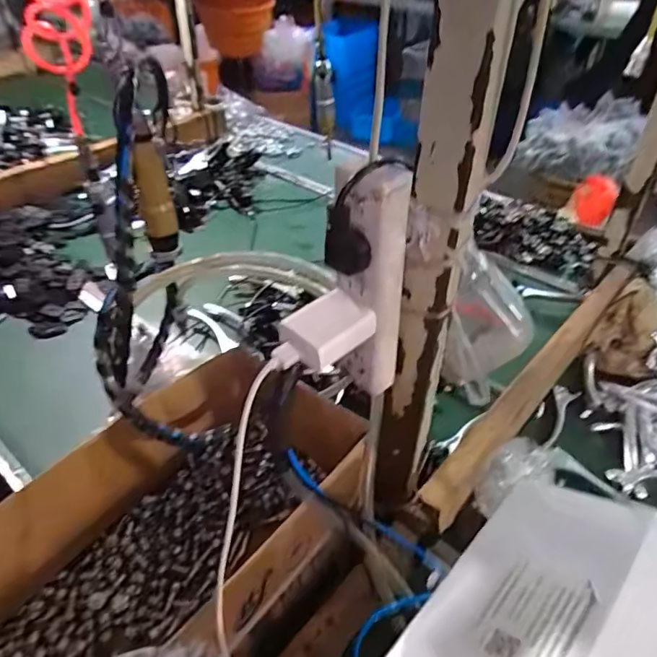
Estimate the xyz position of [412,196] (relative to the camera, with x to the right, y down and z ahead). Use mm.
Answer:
(57, -90, 359)

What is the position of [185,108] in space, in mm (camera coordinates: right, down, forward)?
(-480, -740, 1775)

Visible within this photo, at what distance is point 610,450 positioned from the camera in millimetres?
731

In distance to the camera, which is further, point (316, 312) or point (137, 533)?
point (137, 533)

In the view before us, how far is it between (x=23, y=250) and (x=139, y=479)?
2.411 feet

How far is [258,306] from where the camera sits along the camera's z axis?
87.2 cm

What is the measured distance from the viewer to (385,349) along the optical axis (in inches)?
16.96

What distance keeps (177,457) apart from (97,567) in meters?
0.137

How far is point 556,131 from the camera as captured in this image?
8.193ft

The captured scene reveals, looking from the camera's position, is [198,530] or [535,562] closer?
[535,562]

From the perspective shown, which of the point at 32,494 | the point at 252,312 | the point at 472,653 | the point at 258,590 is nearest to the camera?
the point at 472,653

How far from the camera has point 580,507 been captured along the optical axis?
384 millimetres

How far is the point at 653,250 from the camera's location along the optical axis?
955mm

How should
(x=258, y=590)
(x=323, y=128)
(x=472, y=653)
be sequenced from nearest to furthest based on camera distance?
(x=472, y=653) < (x=258, y=590) < (x=323, y=128)

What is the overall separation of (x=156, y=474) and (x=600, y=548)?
467mm

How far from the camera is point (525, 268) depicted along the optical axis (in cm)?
107.1

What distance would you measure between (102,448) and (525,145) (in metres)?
2.523

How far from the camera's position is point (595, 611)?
1.044ft

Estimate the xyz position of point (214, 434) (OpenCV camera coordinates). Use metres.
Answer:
(-0.122, 0.113, 0.566)

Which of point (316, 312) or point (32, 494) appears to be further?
point (32, 494)

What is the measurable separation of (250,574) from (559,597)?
0.241 m

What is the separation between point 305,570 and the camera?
51.6cm

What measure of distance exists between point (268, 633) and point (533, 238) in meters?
0.939
